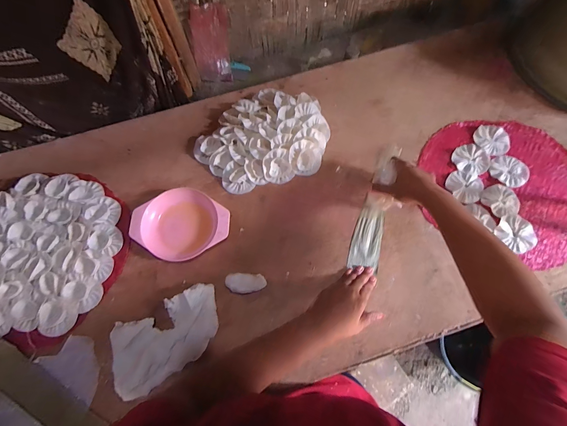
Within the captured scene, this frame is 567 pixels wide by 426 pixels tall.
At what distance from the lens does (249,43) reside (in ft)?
2.637

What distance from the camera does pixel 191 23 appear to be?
69.7 centimetres

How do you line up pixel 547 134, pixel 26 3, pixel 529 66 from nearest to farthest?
pixel 26 3 → pixel 547 134 → pixel 529 66

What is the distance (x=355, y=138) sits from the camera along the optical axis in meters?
0.665

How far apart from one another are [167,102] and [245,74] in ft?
0.886

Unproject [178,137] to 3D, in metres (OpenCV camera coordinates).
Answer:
(-0.241, -0.174, 0.667)

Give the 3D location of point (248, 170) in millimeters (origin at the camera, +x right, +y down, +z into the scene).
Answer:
(-73, -90, 617)

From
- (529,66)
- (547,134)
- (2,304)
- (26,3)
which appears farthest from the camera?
(529,66)

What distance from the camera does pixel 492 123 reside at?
2.174 feet

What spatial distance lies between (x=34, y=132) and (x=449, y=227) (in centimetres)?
84.5

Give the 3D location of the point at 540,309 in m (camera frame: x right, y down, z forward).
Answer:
(0.265, 0.100, 0.300)

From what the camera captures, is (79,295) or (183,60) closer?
(79,295)

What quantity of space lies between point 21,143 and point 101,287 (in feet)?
1.338

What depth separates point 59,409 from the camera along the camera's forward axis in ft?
1.579

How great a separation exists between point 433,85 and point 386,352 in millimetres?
621

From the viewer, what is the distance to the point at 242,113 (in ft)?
2.146

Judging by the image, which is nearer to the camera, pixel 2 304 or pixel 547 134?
pixel 2 304

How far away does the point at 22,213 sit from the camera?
1.920 ft

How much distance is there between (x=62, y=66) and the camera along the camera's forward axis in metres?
0.562

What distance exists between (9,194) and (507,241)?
100.5cm

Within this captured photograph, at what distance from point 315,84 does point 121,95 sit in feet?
1.461

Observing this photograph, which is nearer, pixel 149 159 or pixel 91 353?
pixel 91 353

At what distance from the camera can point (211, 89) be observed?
0.827 m
